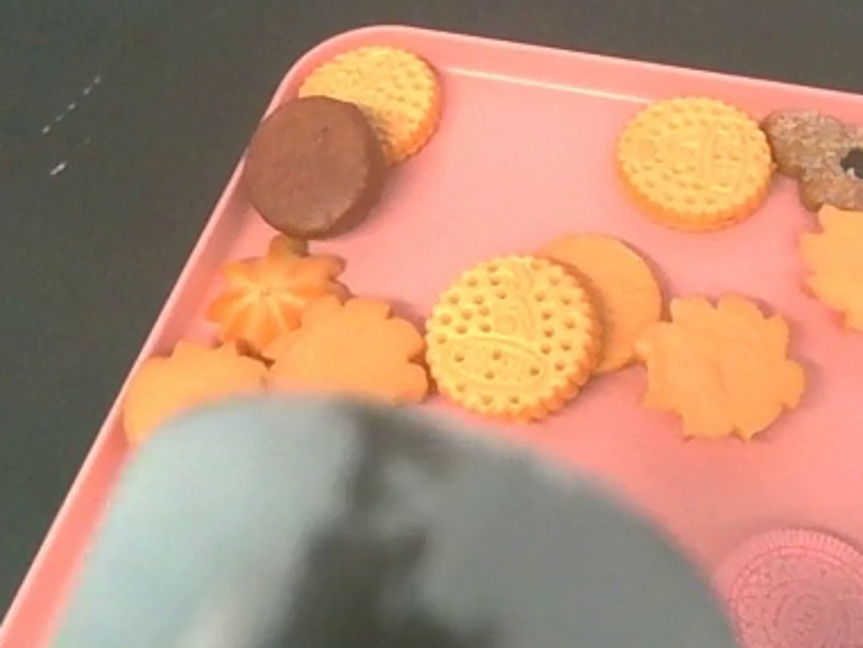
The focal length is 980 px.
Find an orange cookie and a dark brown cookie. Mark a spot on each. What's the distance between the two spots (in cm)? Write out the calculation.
Orange cookie: at (696, 155), depth ~ 29.7 cm
Dark brown cookie: at (315, 155), depth ~ 29.7 cm
Offset in the image plane ~ 11.5 cm
Depth offset = 29.7 - 29.7 = 0.0 cm
Total distance = sqrt(offset in the image plane**2 + depth offset**2) = sqrt(11.5**2 + 0.0**2) = 11.5 cm
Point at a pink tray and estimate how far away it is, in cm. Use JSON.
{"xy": [857, 470], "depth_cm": 24.8}
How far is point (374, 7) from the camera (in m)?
0.366
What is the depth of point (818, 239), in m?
0.273
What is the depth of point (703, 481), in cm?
25.1
